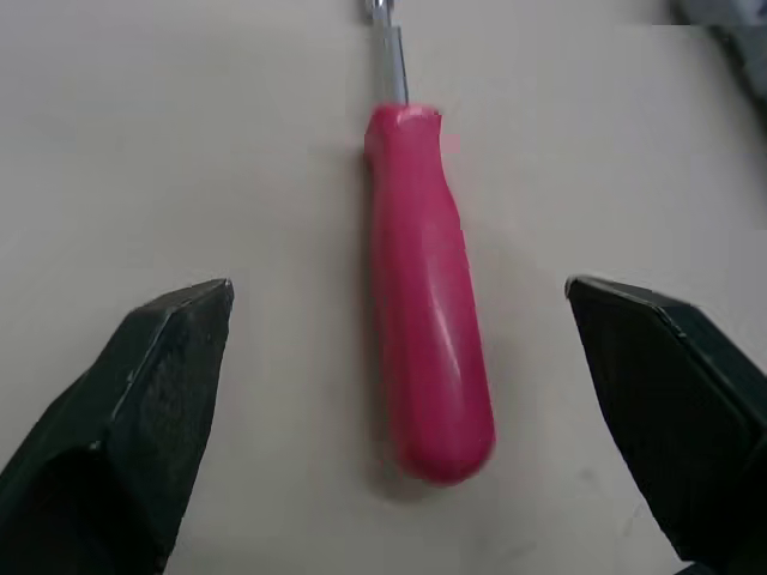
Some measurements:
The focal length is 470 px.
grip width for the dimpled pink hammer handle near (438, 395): 0.9 inches
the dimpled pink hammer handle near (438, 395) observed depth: 3.6 inches
